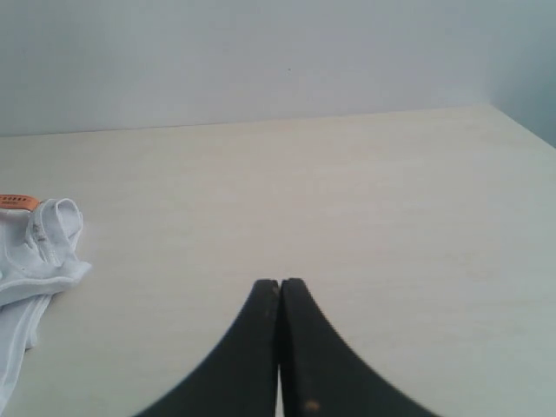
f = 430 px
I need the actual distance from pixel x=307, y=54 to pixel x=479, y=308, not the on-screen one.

about 40.6cm

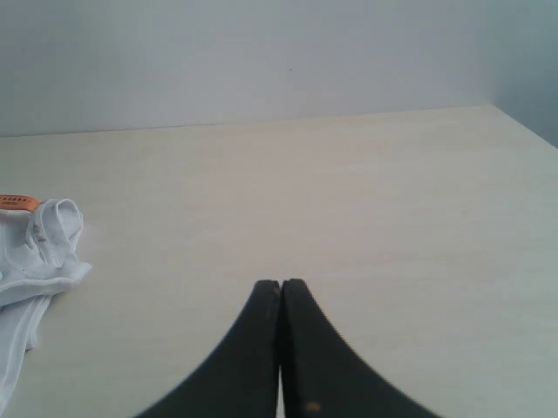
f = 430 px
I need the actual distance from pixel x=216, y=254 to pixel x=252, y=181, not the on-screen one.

about 13.6cm

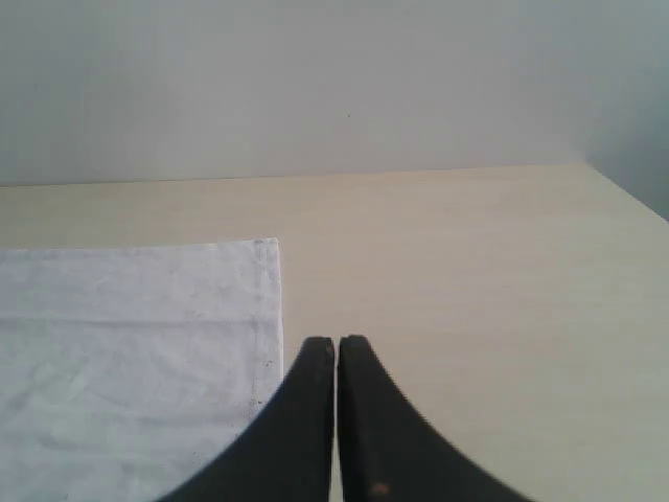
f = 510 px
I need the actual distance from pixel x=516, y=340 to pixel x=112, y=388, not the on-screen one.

about 29.9cm

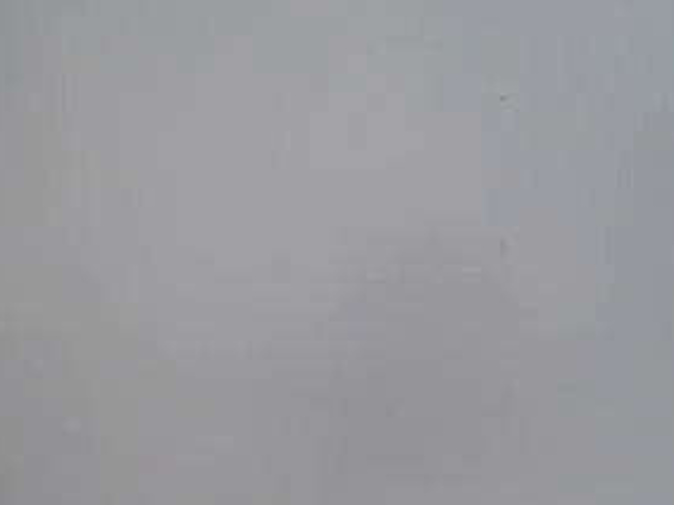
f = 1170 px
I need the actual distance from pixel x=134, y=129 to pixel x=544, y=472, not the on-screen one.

about 25.9cm

